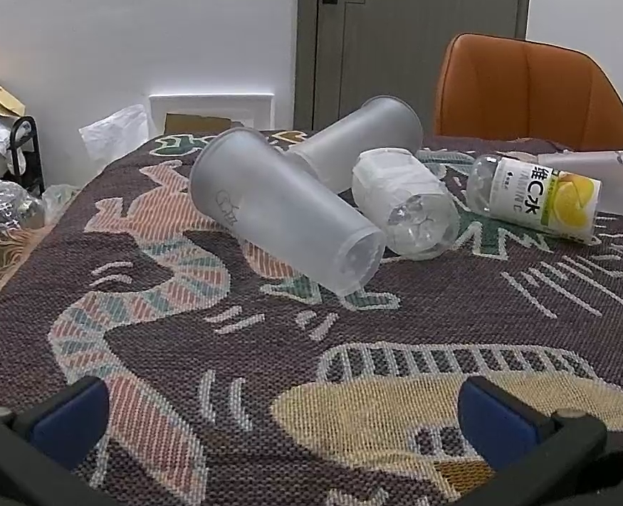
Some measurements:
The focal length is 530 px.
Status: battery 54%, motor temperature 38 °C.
For my depth test, please say which of the spot at pixel (x=30, y=54) and the spot at pixel (x=353, y=408) is the farther object. The spot at pixel (x=30, y=54).
What's the distance from my viewpoint to the orange chair at pixel (x=530, y=92), in centimeters? No need to be exact. Spell it out. Ninety-nine centimetres.
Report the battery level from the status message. 54%
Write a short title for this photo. Tipped Cups on Patterned Cloth
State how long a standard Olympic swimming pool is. A standard Olympic swimming pool is 50 meters long.
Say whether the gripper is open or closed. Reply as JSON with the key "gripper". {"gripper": "open"}
Looking at this photo, what's the depth of the lemon-label bottle at pixel (x=537, y=195), in centimeters? No need to be exact. Spell it out. Forty-five centimetres.
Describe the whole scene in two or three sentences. Several frosted plastic cups and bottles lie on their sides on a surface covered with a dark woven cloth with colorful animal-like patterns. Behind it are an orange-brown chair, a grey door and a pale wall. Two gripper fingers with blue pads reach in from the bottom of the view.
Which one is closer up, the spot at pixel (x=358, y=356) or the spot at pixel (x=167, y=196)? The spot at pixel (x=358, y=356).
